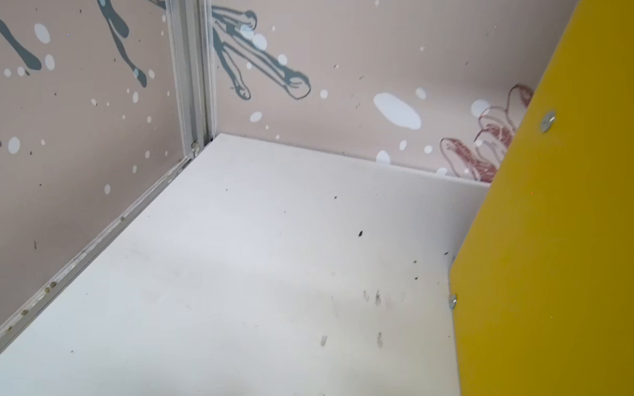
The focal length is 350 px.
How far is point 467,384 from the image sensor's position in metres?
0.223

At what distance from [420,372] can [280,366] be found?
0.301ft

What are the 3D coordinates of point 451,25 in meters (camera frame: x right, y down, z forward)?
(0.138, -0.171, 0.429)

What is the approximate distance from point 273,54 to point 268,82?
0.111 feet

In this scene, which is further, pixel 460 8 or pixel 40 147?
pixel 460 8

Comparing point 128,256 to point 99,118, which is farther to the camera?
point 99,118

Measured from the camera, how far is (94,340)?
213mm

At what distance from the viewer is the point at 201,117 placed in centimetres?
48.9

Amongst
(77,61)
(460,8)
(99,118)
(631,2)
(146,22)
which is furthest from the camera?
(460,8)

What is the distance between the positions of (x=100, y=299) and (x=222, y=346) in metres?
0.105

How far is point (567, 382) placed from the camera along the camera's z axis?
5.64 inches

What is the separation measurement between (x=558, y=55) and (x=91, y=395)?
32.3 centimetres

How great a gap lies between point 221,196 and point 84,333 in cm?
18.6

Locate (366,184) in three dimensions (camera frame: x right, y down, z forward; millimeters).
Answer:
(51, -12, 418)

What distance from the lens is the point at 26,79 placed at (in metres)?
0.255

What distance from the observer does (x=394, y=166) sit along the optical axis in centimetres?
46.2

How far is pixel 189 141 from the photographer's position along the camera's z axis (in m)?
0.505

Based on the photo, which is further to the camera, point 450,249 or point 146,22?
point 146,22

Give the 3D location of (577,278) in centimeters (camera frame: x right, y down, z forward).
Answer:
(10.0, 3.1, 15.6)

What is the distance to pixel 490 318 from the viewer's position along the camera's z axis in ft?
0.715

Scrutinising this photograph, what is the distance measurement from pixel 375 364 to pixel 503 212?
11.9 cm

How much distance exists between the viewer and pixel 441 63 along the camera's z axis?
1.465 feet

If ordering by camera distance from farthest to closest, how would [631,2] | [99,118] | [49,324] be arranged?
[99,118]
[49,324]
[631,2]
